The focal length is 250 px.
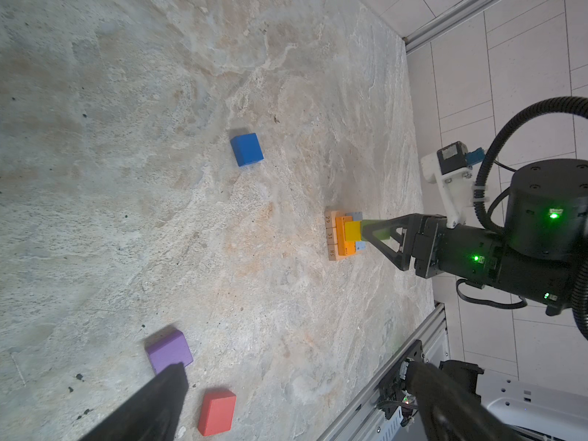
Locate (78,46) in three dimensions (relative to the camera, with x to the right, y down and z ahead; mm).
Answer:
(-174, -131, 214)

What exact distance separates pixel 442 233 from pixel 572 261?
0.108m

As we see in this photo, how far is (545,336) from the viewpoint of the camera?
59.5 centimetres

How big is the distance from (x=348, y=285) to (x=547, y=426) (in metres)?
0.348

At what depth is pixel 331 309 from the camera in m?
0.391

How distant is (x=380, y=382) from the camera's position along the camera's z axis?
0.463 meters

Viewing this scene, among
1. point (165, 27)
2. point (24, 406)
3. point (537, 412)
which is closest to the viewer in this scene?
point (24, 406)

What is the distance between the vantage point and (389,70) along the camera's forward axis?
625mm

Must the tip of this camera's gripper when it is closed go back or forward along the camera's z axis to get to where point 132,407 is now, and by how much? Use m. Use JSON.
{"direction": "back", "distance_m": 0.024}

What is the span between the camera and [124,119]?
22.8 cm

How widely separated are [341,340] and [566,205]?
1.049 feet

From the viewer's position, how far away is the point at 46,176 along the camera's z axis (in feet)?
0.624

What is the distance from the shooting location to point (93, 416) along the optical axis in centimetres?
18.8

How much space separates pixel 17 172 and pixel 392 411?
61.7 centimetres

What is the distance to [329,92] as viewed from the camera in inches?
17.45

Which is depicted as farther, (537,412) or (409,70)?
(409,70)

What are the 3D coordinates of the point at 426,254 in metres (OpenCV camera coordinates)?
(0.158, 0.038, 0.286)

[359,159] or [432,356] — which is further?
[432,356]

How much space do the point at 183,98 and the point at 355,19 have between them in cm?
44.9

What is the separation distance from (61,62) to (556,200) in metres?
0.408

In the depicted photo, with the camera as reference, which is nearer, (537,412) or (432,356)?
(537,412)

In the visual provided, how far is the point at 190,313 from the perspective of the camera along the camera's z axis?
9.69 inches

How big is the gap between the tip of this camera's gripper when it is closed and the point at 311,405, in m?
0.318

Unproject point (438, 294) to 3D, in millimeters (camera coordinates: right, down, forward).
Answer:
(464, 223, 762)

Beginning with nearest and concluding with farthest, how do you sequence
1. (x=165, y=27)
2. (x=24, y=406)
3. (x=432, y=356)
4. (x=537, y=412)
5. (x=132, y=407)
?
(x=132, y=407) → (x=24, y=406) → (x=165, y=27) → (x=537, y=412) → (x=432, y=356)

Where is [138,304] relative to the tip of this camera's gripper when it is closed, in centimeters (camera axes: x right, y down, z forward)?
(-13.9, 1.3, 12.7)

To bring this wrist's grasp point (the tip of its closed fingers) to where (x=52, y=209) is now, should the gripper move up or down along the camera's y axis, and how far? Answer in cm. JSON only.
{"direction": "up", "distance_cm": 6.4}
